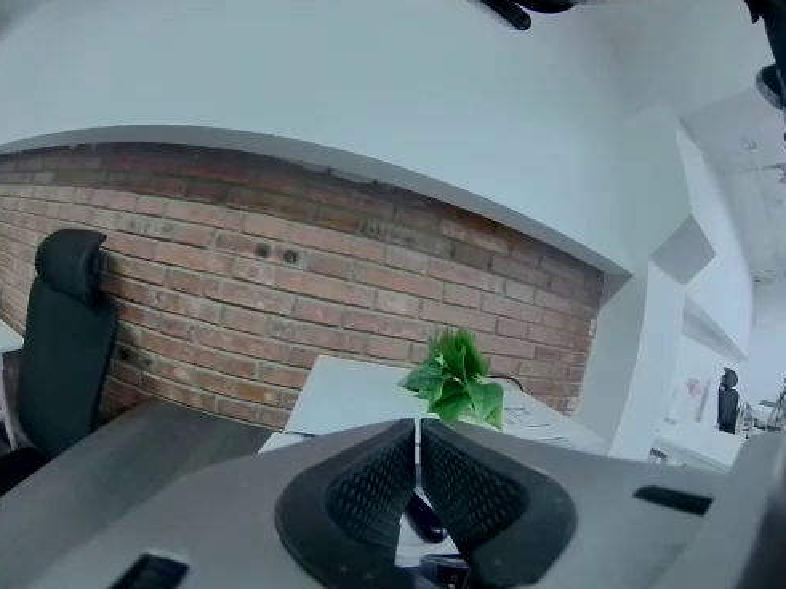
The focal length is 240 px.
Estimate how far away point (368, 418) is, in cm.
26.3
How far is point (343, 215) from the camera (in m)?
0.563
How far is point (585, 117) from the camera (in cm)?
61.6
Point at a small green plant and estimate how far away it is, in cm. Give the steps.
Position in the image: (455, 384)
Edges: (429, 354), (501, 415)
Size in the image = sqrt((501 - 429)^2 + (415 - 354)^2) = 94 px
Physical size ≈ 13.3 cm
Distance from the camera = focal length * physical size / size in the image = 240 * 13.3 / 94 = 34.0 cm
